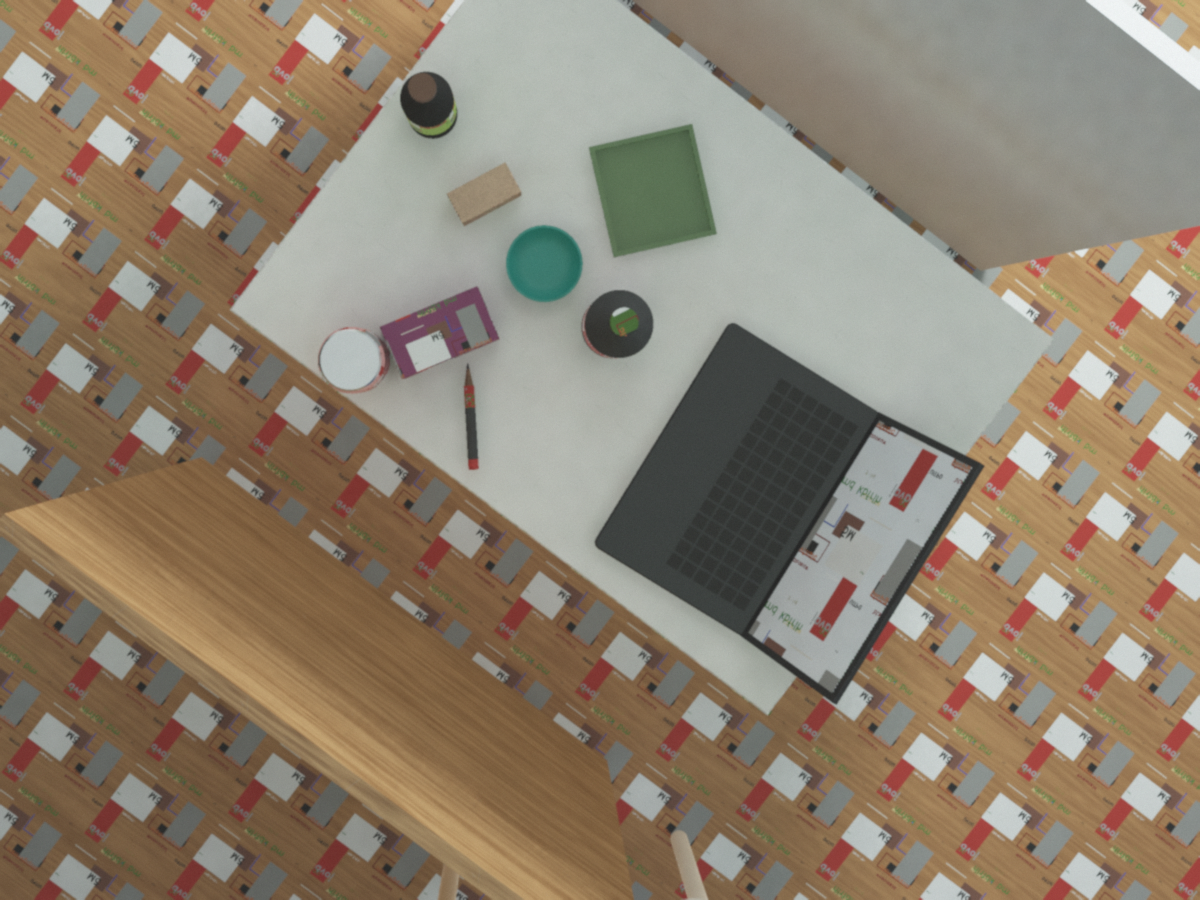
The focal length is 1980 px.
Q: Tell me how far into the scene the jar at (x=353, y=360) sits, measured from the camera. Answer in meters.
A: Its depth is about 2.27 meters.
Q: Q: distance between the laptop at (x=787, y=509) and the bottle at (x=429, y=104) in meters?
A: Approximately 0.65 meters.
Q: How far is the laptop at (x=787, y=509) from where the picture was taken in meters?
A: The depth is 2.40 meters.
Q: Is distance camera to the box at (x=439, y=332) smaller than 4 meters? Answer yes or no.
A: yes
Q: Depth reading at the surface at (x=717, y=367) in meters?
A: Around 2.39 meters.
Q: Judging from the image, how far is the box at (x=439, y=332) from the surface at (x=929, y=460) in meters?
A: approx 0.59 meters
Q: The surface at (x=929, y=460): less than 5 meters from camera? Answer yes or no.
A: yes
